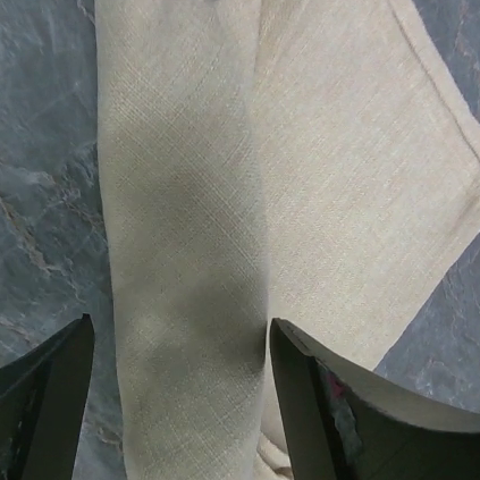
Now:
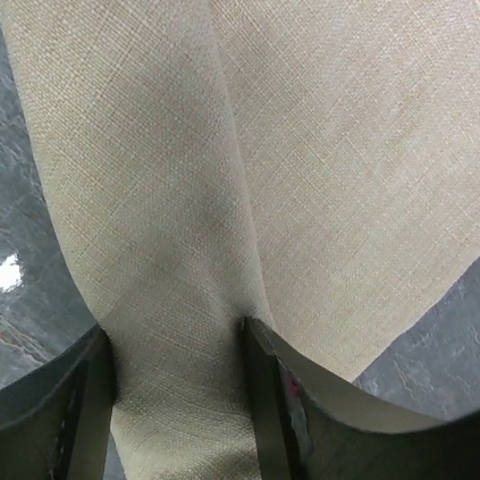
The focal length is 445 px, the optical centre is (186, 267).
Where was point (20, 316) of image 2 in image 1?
hidden
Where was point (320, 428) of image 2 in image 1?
on the gripper
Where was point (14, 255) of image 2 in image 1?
hidden
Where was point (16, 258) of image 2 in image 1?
hidden
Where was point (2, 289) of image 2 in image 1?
hidden
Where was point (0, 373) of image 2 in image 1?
hidden
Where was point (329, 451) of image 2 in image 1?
on the gripper
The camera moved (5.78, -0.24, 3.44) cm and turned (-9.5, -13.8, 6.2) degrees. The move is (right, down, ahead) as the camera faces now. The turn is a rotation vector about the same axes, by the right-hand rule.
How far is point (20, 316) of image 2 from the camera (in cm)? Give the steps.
Same point in image 1: hidden, so can't triangulate
Depth ≈ 14.8 cm
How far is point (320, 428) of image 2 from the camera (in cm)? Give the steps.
Same point in image 1: it moves with the camera, so can't triangulate
Depth ≈ 6.7 cm
